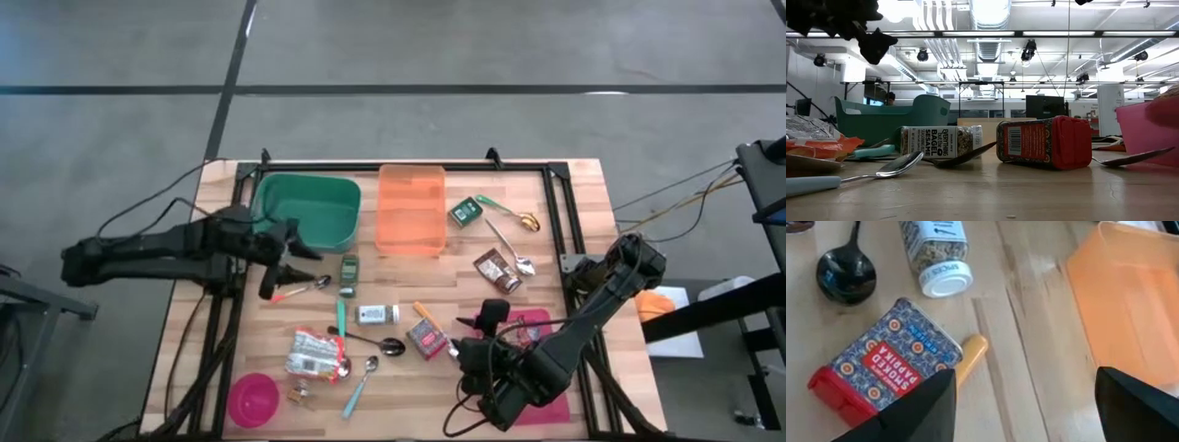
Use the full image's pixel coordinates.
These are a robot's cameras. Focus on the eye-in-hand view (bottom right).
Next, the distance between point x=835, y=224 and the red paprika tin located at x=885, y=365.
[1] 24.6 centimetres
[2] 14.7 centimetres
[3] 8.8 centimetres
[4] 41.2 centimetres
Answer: [2]
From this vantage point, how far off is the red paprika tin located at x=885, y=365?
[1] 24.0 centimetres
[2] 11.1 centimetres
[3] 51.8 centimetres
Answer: [1]
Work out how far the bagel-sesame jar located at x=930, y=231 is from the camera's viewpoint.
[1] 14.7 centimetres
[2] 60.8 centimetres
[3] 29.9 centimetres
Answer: [3]
